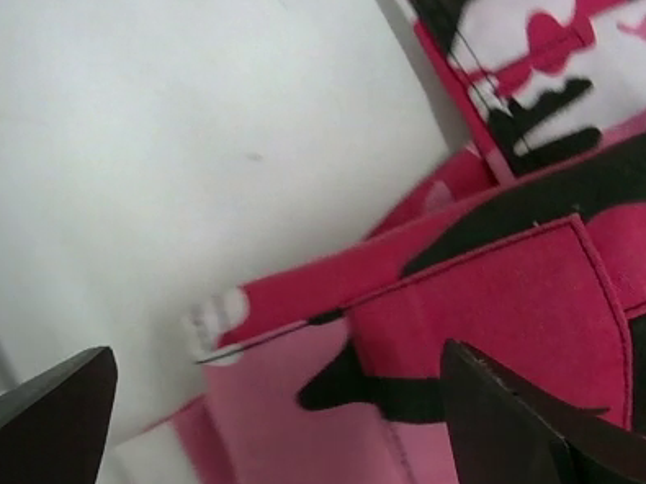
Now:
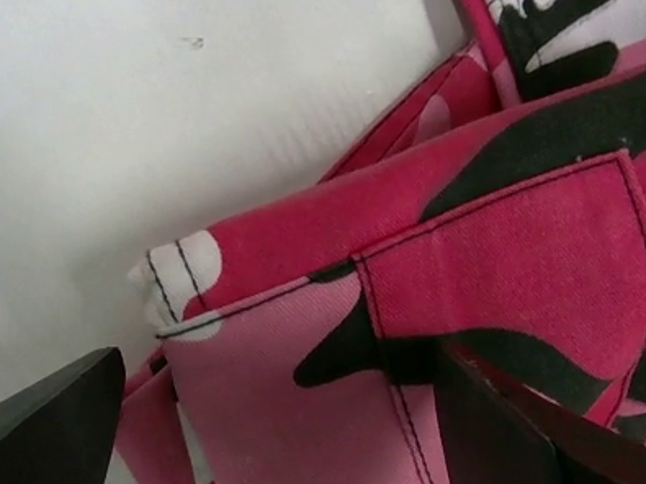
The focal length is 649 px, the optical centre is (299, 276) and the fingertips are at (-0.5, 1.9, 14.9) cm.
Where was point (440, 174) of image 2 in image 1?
[418, 241]
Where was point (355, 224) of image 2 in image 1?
[346, 281]
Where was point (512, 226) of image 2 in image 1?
[482, 282]
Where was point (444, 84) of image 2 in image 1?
[446, 172]
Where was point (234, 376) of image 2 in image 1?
[250, 396]
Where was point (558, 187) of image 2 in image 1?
[519, 248]
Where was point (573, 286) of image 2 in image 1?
[542, 332]
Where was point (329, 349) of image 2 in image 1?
[325, 378]
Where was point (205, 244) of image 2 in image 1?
[234, 296]
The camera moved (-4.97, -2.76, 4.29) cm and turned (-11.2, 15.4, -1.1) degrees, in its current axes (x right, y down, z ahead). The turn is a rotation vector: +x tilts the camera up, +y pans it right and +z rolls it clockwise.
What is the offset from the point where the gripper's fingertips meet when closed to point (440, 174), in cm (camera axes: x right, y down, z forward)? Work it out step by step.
Same point in image 1: (418, 241)
Lens distortion: small
With the camera's turn undone = (418, 241) rotated by (11.2, -15.4, 1.1) degrees = (244, 112)
Disparity in x = 244 - 440 = -196 px
Pixels from centre = 244 - 299 = -55 px
Depth = (focal length * move right - pixels from centre * move ahead) / disparity = (649 * (-4.97) - (-55) * 4.29) / (-196) = (-3225.53 - (-235.95)) / (-196) = -2989.58 / (-196) = 15.3 cm
Right of the camera = (x - centre x) * depth / focal length = (440 - 299) * 15.3 / 649 = 3.3 cm
Down from the camera = (y - centre y) * depth / focal length = (174 - 276) * 15.3 / 649 = -2.4 cm
Offset = (right, down, depth) - fingertips = (3.3, -2.4, 15.3) - (-0.5, 1.9, 14.9) = (3.8, -4.3, 0.4) cm
Between the fingers? no
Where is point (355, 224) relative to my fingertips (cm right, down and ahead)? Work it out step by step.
Same point in image 1: (346, 281)
Lens distortion: small
With the camera's turn undone = (346, 281) rotated by (11.2, -15.4, 1.1) degrees = (170, 150)
Disparity in x = 170 - 355 = -185 px
Pixels from centre = 170 - 299 = -129 px
Depth = (focal length * move right - pixels from centre * move ahead) / disparity = (649 * (-4.97) - (-129) * 4.29) / (-185) = (-3225.53 - (-553.41)) / (-185) = -2672.12 / (-185) = 14.4 cm
Right of the camera = (x - centre x) * depth / focal length = (355 - 299) * 14.4 / 649 = 1.2 cm
Down from the camera = (y - centre y) * depth / focal length = (224 - 276) * 14.4 / 649 = -1.2 cm
Offset = (right, down, depth) - fingertips = (1.2, -1.2, 14.4) - (-0.5, 1.9, 14.9) = (1.7, -3.1, -0.5) cm
Between the fingers? no
